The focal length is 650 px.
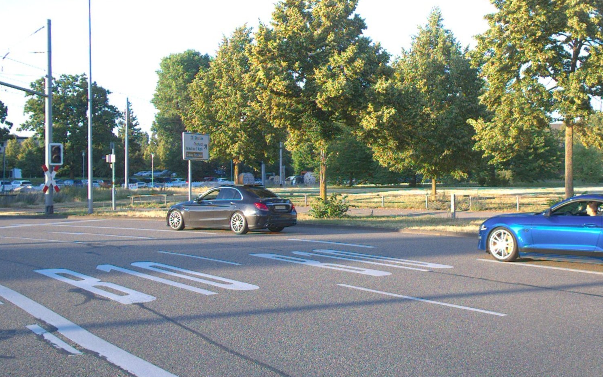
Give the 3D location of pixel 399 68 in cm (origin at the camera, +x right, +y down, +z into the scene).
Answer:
(472, -549, 3118)

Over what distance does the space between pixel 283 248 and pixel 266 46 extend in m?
11.1

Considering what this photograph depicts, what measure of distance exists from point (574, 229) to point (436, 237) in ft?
19.6

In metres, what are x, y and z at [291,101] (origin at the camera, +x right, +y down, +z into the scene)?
(-0.42, -3.32, 26.35)

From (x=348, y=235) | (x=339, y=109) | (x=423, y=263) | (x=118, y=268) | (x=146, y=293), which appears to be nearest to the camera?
(x=146, y=293)

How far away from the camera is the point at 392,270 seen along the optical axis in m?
11.2

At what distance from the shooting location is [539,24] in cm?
1677

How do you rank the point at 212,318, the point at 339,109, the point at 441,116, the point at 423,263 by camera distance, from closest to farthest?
the point at 212,318
the point at 423,263
the point at 339,109
the point at 441,116

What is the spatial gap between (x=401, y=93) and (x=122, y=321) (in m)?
19.8

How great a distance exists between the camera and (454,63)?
30.2m

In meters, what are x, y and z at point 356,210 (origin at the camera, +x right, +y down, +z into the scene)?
(2.50, 0.95, 29.41)

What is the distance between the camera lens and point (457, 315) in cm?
746

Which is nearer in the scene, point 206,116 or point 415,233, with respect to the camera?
point 415,233

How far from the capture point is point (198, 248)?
14853 millimetres

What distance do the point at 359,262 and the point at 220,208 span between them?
346 inches

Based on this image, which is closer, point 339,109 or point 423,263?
point 423,263

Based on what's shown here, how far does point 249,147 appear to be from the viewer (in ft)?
123

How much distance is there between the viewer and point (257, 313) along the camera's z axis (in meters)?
7.59

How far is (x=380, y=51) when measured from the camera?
25.7 meters

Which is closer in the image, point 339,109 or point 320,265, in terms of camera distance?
point 320,265

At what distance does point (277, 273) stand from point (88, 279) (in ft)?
9.59

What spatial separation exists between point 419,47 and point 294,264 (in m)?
21.8

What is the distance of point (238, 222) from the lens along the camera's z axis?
1980 cm
